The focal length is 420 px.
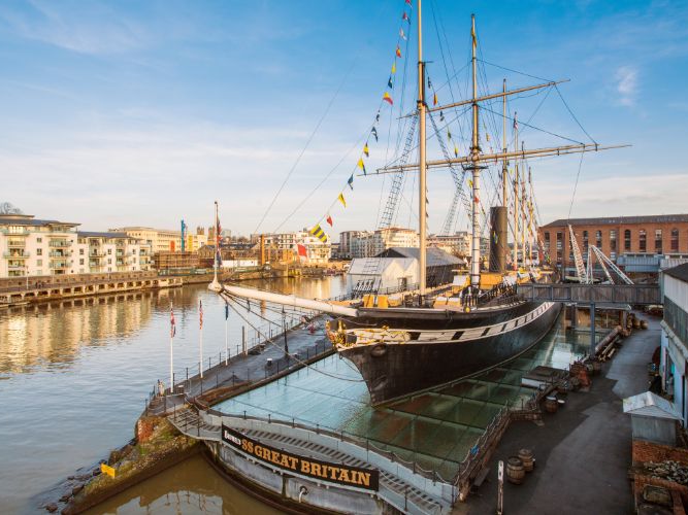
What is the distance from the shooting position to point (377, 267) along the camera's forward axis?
140ft

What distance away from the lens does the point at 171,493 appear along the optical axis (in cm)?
1487

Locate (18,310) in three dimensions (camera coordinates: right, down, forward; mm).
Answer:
(-41181, 6736, 51901)

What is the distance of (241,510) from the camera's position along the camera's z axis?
548 inches

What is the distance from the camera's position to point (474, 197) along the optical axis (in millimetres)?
24829

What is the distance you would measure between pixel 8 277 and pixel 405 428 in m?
74.9

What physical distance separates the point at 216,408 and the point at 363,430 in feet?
22.3

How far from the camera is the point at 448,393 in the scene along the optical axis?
2092 centimetres

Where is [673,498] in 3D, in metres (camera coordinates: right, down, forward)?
(7.07, 5.18, 9.33)

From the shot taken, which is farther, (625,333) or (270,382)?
(625,333)

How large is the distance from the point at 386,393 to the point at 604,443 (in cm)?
823

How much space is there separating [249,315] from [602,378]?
1521 inches

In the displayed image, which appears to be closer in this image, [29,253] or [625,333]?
[625,333]

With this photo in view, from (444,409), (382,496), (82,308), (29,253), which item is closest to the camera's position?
(382,496)

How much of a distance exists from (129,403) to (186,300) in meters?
47.0

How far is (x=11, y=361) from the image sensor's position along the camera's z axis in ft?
98.1

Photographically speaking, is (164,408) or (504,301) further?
(504,301)

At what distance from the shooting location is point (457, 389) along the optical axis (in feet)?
70.9

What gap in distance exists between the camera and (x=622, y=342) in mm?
30386

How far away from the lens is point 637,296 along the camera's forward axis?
82.2 feet

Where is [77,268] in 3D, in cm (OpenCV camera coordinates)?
(-4948, 205, 7675)

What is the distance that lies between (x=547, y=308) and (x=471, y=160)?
15.7 metres

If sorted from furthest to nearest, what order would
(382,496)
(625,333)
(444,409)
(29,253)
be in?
(29,253), (625,333), (444,409), (382,496)
